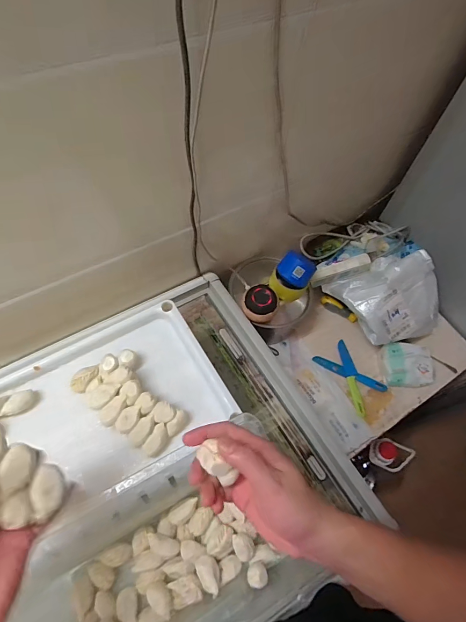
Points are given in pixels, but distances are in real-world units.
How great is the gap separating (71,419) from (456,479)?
1433 millimetres

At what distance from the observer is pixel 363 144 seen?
33.20 inches

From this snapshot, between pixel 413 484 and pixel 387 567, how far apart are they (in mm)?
1277

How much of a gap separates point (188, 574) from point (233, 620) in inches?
3.68

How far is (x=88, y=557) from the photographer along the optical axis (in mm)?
504

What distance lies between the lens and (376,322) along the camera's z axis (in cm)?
81.7

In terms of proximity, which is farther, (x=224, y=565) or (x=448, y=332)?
(x=448, y=332)

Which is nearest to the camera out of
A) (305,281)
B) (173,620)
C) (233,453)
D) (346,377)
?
(233,453)

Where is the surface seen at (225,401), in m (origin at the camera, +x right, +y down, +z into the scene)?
(-0.013, 0.148, 0.589)

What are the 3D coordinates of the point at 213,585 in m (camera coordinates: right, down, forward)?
(-0.027, 0.389, 0.510)

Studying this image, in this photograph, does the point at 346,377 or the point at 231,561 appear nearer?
the point at 231,561

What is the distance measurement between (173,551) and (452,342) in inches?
31.96

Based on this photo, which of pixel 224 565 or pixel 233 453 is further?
pixel 224 565

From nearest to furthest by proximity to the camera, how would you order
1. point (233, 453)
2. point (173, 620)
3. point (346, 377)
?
point (233, 453) < point (173, 620) < point (346, 377)

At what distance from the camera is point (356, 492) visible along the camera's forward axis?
62.6cm

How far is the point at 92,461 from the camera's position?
0.56m

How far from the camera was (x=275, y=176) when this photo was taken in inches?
27.95

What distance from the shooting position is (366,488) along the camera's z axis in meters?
0.62

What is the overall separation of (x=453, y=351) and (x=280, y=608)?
77.4 cm

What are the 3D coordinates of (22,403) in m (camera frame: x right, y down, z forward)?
(-0.327, 0.143, 0.560)

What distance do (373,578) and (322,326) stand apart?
0.64m

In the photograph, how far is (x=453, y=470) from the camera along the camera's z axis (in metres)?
1.38

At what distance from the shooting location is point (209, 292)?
0.80m
